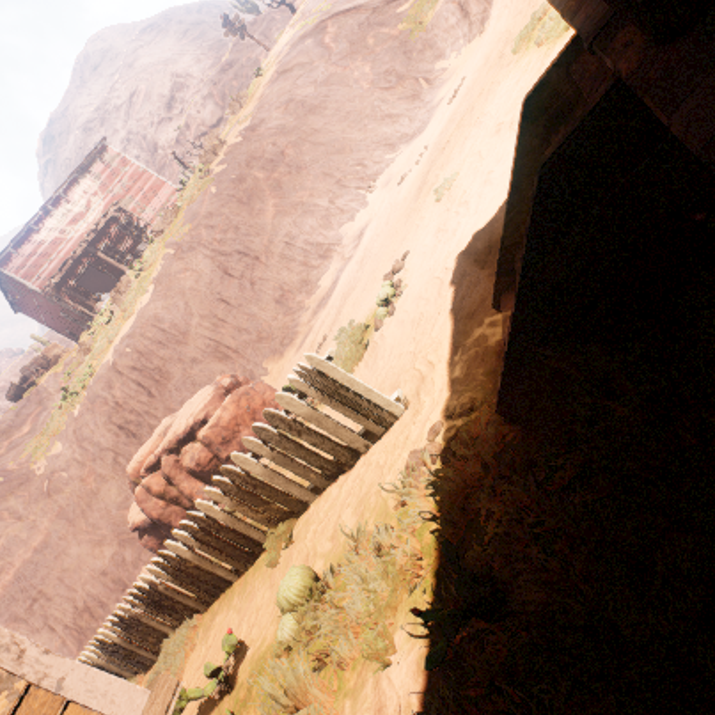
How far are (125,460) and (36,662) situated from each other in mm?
14544

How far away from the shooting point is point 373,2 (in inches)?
832

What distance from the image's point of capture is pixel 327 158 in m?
18.1

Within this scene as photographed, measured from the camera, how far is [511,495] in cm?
302

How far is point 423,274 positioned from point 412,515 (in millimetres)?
3958

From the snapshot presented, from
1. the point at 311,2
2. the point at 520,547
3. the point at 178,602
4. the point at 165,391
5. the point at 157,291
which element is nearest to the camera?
the point at 520,547

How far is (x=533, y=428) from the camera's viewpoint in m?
3.17

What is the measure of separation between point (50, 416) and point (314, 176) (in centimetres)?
1415

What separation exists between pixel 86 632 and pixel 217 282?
33.1 ft

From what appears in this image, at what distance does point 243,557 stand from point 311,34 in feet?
70.6

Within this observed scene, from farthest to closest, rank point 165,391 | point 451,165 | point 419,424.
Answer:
point 165,391 → point 451,165 → point 419,424

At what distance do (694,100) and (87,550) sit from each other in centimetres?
1824

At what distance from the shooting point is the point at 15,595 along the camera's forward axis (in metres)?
16.6

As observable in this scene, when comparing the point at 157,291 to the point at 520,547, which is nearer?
the point at 520,547

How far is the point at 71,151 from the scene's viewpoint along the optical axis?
225 feet

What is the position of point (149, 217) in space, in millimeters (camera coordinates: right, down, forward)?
(-12752, -8667, 34381)

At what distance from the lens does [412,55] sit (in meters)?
18.3

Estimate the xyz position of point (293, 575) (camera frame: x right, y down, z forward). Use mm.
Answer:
(-515, 1741, 4705)

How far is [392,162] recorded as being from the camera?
16.6m

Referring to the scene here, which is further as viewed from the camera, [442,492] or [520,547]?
[442,492]

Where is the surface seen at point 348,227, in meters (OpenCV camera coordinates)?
(-0.27, -3.87, 16.62)

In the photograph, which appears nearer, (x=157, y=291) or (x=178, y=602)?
(x=178, y=602)

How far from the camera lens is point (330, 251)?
16.7 metres
